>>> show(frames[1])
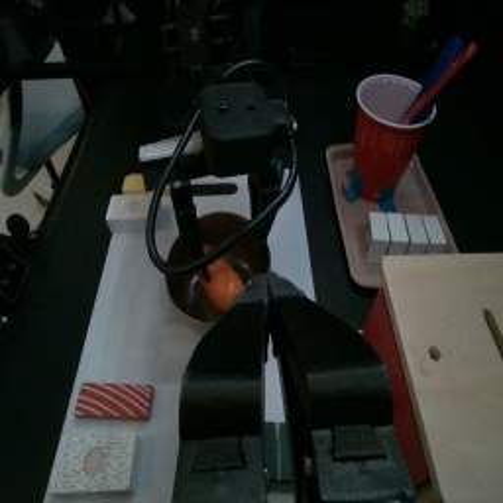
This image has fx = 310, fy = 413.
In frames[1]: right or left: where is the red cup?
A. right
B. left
A
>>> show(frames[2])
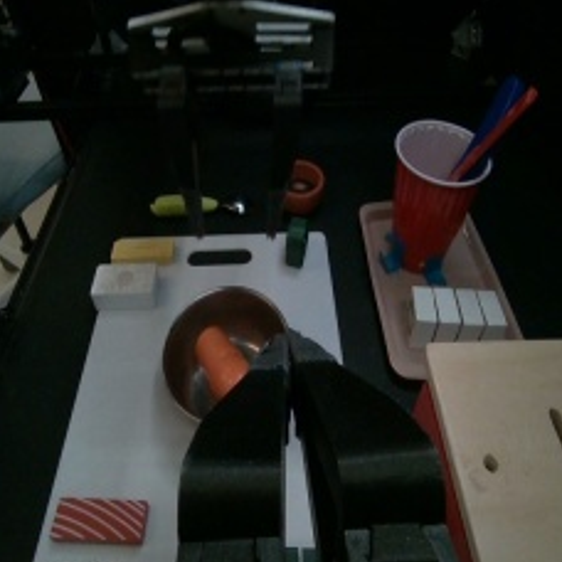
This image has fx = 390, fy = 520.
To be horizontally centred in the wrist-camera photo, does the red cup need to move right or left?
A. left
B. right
A
